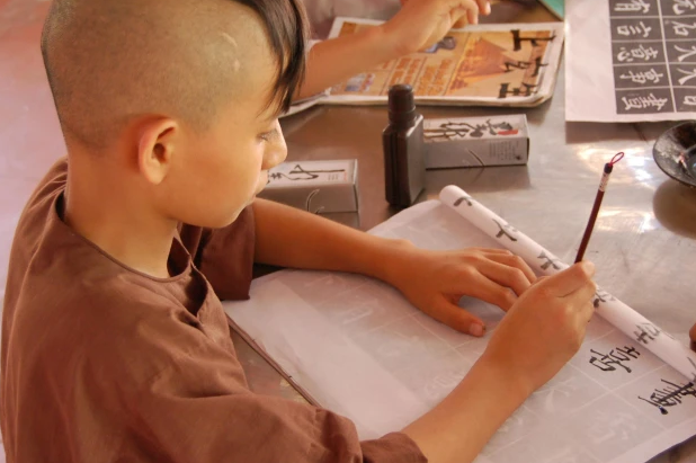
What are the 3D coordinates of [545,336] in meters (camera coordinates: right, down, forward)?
(0.16, 0.08, 0.72)

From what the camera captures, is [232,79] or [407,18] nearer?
[232,79]

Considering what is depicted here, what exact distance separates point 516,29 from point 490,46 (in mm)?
61

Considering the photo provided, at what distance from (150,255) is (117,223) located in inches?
1.8

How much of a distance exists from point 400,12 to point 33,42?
1.99m

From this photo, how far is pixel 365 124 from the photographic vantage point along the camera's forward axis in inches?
42.8

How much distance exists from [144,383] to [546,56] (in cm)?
76

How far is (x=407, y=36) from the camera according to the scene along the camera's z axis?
1.15 m

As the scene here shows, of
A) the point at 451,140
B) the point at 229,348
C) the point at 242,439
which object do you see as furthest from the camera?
the point at 451,140

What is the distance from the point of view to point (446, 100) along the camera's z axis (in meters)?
1.08

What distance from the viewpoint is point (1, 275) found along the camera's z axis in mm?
1943

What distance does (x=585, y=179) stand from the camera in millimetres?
956

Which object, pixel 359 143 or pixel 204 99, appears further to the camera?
pixel 359 143

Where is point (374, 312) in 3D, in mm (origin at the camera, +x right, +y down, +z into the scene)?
(24, 73, 820)

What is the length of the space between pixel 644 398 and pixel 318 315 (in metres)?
0.28

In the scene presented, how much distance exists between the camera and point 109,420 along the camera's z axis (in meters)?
0.60

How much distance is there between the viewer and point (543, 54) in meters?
1.16

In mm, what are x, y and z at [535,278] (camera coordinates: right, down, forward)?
(169, 43, 819)

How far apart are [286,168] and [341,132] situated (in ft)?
0.37

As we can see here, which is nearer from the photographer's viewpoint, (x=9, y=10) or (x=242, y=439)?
(x=242, y=439)

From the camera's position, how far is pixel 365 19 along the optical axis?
130cm

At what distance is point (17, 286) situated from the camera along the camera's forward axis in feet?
2.46

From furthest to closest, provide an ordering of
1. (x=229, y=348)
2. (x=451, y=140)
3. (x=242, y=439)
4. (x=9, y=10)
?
(x=9, y=10)
(x=451, y=140)
(x=229, y=348)
(x=242, y=439)
